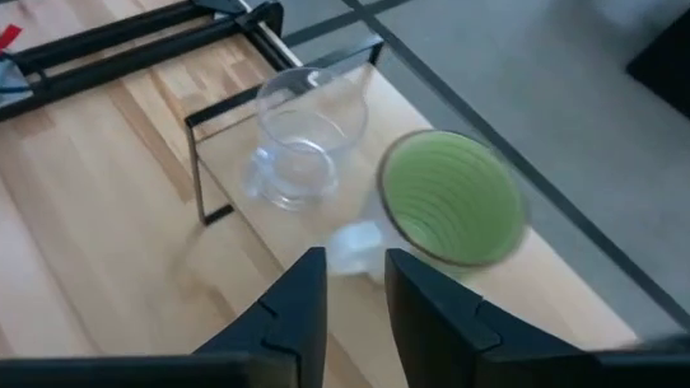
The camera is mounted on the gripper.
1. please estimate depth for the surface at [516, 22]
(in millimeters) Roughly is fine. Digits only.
2283
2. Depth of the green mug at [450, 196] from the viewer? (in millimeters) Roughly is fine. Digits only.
261
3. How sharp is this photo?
Somewhat blurry
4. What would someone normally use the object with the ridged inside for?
Holding a drink
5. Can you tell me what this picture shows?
A black gripper is above a wooden surface where a clear glass cup and a mug with a green inside stand side by side.
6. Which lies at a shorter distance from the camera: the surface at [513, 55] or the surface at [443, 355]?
surface at [443, 355]
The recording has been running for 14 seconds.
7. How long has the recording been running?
It has been running for 14 seconds.
